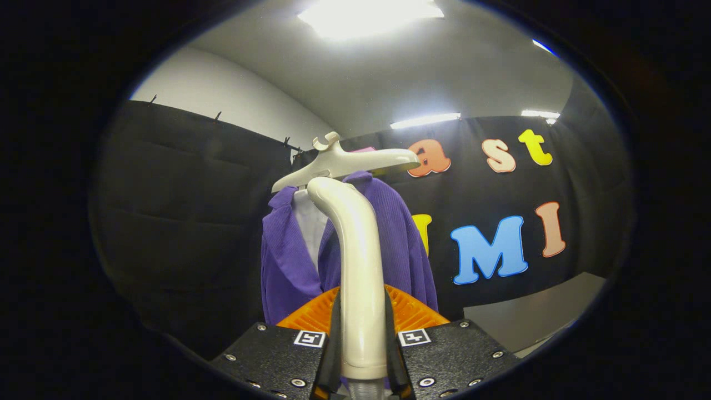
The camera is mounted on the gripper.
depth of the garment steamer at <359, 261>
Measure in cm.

12

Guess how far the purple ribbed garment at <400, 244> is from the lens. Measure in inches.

10

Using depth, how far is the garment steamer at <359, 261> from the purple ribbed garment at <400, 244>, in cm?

16

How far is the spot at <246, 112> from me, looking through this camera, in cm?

126

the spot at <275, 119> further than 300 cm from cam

no

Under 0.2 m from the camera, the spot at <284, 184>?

no

